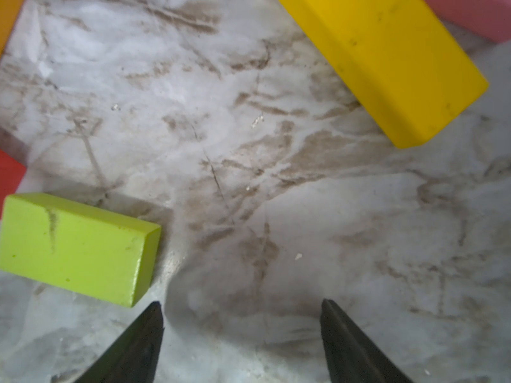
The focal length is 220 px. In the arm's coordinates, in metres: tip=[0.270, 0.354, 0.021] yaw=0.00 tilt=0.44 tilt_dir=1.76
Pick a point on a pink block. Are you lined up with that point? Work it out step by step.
Pink block: at (497, 19)
Spot straight below the gripper: (244, 307)
Gap right in the picture ≈ 0.092 m
Gap up in the picture ≈ 0.109 m
Picture right, in the arm's axes = (cos(yaw), sin(yaw)) = (cos(0.00), sin(0.00)) = (1.000, 0.000)
Picture up, in the arm's axes = (-sin(yaw), cos(yaw)) = (0.000, 1.000)
Move = gap right * picture right + gap up * picture up = 0.092 * (1.000, 0.000) + 0.109 * (0.000, 1.000) = (0.092, 0.109) m
New position = tip + move = (0.270, 0.354) + (0.092, 0.109) = (0.362, 0.463) m
Distance to move = sqrt(0.092^2 + 0.109^2) = 0.143 m
Lined up (within 0.02 m)? 0.143 >= 0.02, so no
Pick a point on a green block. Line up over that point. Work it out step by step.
Green block: at (71, 245)
Spot straight below the gripper: (244, 307)
Gap right in the picture ≈ -0.069 m
Gap up in the picture ≈ 0.029 m
Picture right, in the arm's axes = (cos(yaw), sin(yaw)) = (cos(0.00), sin(0.00)) = (1.000, 0.000)
Picture up, in the arm's axes = (-sin(yaw), cos(yaw)) = (0.000, 1.000)
Move = gap right * picture right + gap up * picture up = -0.069 * (1.000, 0.000) + 0.029 * (0.000, 1.000) = (-0.069, 0.029) m
New position = tip + move = (0.270, 0.354) + (-0.069, 0.029) = (0.201, 0.383) m
Distance to move = sqrt((-0.069)^2 + 0.029^2) = 0.075 m
Lined up to begin with (within 0.02 m)? 0.075 >= 0.02, so no
